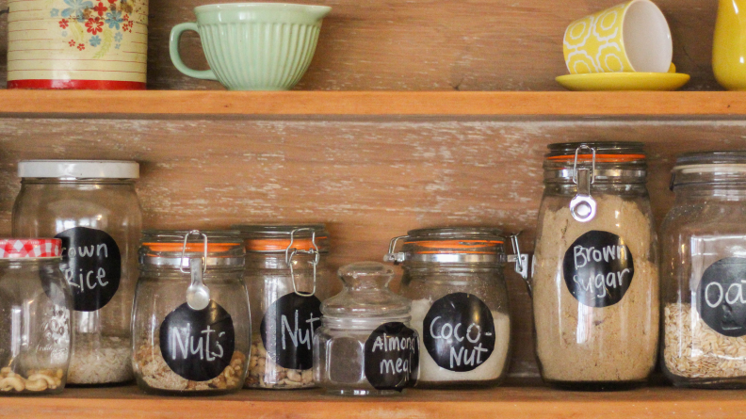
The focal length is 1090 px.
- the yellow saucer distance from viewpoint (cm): 102
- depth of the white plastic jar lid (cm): 107
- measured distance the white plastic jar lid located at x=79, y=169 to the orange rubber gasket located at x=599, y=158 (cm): 51
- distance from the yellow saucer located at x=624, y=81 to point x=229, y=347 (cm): 44
